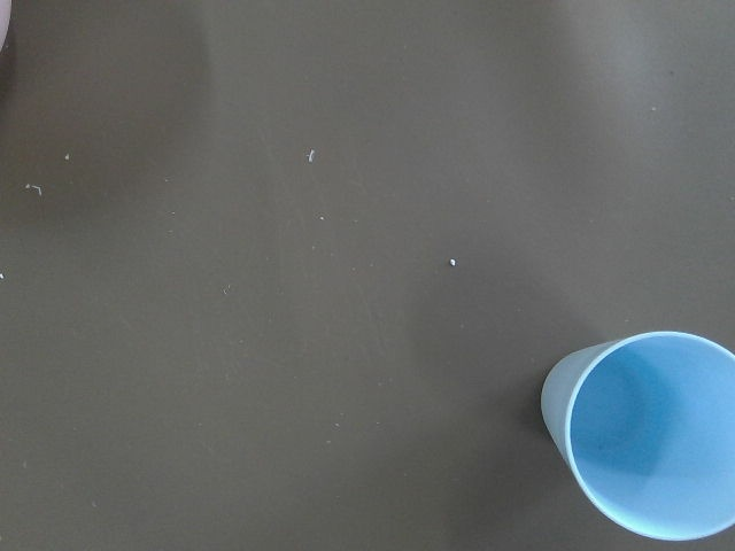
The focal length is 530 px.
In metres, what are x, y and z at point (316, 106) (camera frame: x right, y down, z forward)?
(-0.030, -0.100, 0.308)

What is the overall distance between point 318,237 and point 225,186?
6.2cm

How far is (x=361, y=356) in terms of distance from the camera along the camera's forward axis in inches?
11.56

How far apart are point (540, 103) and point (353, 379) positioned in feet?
0.607

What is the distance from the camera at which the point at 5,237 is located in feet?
1.040

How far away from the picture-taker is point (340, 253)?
11.79 inches

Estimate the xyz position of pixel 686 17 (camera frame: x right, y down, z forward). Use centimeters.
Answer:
(17.7, -14.6, 29.6)

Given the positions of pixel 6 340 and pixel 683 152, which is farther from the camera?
pixel 6 340

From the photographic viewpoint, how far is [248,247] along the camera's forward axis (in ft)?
0.998

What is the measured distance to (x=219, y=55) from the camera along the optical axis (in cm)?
31.6

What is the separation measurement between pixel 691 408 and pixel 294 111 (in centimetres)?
25.4

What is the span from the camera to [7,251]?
1.037 feet

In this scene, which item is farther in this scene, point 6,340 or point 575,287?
point 6,340

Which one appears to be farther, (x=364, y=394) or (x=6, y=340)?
(x=6, y=340)

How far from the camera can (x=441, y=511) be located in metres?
0.283

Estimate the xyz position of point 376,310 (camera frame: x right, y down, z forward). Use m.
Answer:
(0.004, 0.018, 0.295)

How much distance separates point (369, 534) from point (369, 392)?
0.246ft

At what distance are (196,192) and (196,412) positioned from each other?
12.6 centimetres

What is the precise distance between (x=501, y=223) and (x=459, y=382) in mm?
90

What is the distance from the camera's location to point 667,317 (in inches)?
11.13

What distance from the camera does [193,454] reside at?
29.7 cm
